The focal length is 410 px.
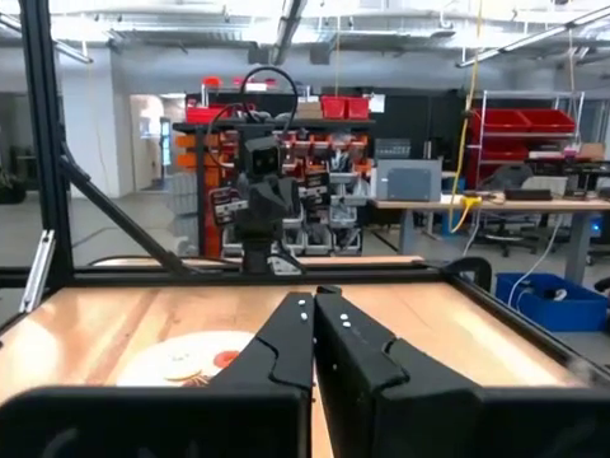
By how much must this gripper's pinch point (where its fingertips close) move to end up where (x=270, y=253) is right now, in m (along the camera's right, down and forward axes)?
(-0.069, 0.027, 0.656)

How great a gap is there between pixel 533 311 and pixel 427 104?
236.7cm

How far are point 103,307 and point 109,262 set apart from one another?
0.221m

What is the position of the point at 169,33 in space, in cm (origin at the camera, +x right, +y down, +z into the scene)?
(-157.4, -226.0, 463.1)

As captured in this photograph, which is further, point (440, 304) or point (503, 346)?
point (440, 304)

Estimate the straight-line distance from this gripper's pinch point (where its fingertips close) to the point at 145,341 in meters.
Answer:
0.493

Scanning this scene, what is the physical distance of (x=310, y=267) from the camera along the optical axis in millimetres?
826

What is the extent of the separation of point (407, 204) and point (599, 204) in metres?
1.083

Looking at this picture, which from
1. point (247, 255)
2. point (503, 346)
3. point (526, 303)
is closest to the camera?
point (503, 346)

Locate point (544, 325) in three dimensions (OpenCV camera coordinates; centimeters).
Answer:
(136.9, 55.2, 246.5)

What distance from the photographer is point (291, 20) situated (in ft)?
14.019

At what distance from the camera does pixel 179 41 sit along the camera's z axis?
468.0cm

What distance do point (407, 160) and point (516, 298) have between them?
109.2 cm

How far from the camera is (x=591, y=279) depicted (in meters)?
3.019

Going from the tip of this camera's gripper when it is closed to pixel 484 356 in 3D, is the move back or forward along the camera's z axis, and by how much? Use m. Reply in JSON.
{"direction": "forward", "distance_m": 0.417}

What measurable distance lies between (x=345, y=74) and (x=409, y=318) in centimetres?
459.2

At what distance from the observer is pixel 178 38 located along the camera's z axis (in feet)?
15.320

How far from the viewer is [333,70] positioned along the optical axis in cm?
480.4

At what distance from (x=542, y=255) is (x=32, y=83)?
4045 millimetres

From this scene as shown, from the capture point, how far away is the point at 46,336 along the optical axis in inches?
21.01

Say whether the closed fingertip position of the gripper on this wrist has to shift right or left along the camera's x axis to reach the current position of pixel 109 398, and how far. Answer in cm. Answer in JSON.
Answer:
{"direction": "left", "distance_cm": 1.8}

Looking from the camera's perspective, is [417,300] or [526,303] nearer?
[417,300]

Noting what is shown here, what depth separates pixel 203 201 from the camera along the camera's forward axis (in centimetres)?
240.4

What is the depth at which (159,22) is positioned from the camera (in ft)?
14.455

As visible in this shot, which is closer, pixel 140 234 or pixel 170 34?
pixel 140 234

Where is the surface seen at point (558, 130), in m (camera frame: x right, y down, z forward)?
(2.250, -0.880, 3.844)

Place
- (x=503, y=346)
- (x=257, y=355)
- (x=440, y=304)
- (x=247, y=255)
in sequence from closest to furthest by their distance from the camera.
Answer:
(x=257, y=355) → (x=503, y=346) → (x=440, y=304) → (x=247, y=255)
